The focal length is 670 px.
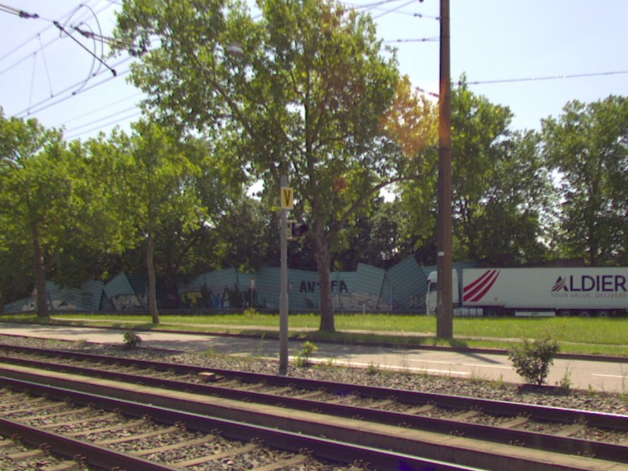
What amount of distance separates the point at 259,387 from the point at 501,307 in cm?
4313

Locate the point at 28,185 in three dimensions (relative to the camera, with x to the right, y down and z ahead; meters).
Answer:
(-15.64, -2.63, 37.76)

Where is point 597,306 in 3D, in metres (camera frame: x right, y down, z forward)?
(21.02, 5.10, 49.02)

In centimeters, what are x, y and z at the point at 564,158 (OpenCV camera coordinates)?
(1984, -591, 5314)

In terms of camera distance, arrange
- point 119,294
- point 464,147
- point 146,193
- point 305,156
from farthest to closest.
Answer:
point 119,294, point 146,193, point 464,147, point 305,156

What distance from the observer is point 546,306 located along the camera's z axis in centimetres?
5011

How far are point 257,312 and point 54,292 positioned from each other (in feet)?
75.9

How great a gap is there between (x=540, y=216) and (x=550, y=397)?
174ft

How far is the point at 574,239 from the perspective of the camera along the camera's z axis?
5184 centimetres

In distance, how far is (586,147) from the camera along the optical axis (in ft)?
168

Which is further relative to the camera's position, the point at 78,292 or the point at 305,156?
the point at 78,292

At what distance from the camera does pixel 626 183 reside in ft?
172

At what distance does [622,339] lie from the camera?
86.7 ft

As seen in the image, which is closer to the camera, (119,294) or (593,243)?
(593,243)

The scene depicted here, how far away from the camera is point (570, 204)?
53846 millimetres

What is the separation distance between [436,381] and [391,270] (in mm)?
52485

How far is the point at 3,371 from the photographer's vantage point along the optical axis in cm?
1248

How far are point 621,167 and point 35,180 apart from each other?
41025mm

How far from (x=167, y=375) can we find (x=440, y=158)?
1598cm

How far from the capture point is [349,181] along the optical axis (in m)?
30.3

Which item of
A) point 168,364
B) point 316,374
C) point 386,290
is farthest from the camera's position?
point 386,290

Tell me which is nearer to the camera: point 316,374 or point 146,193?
point 316,374

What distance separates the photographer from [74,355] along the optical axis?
17042 mm
